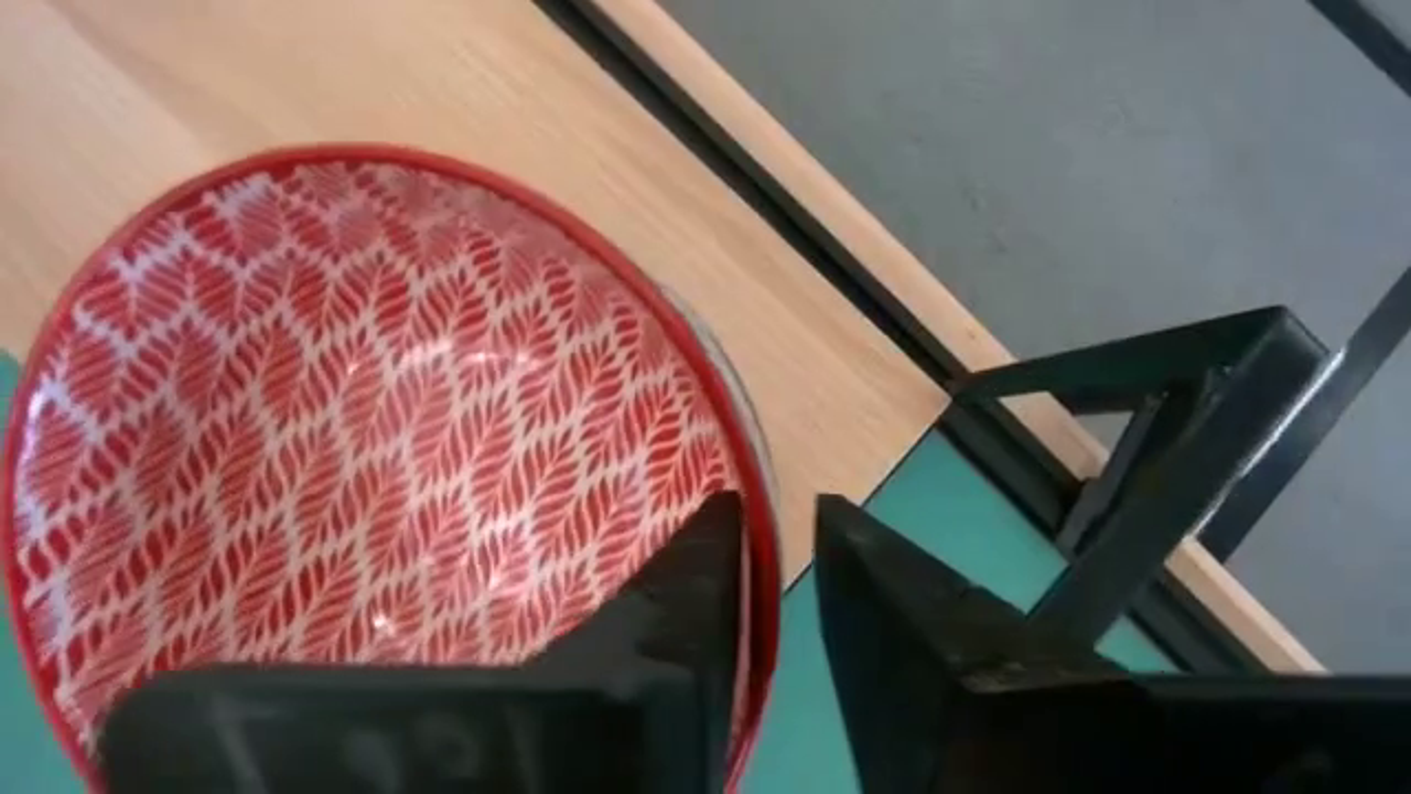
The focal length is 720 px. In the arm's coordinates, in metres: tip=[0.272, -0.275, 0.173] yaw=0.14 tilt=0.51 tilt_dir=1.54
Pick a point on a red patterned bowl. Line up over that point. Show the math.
Red patterned bowl: at (380, 422)
Spot straight below the gripper: (779, 521)
Error right in the picture ≈ -0.065 m
Error up in the picture ≈ 0.016 m
Picture right, in the arm's axes = (cos(yaw), sin(yaw)) = (cos(0.14), sin(0.14)) = (0.990, 0.140)
Picture up, in the arm's axes = (-sin(yaw), cos(yaw)) = (-0.140, 0.990)
Move = error right * picture right + error up * picture up = -0.065 * (0.990, 0.140) + 0.016 * (-0.140, 0.990) = (-0.067, 0.007) m
Target = tip + move = (0.272, -0.275) + (-0.067, 0.007) = (0.205, -0.268) m
Length of the move = sqrt((-0.067)^2 + 0.007^2) = 0.067 m
Lined up already (within 0.02 m)? 0.067 >= 0.02, so no
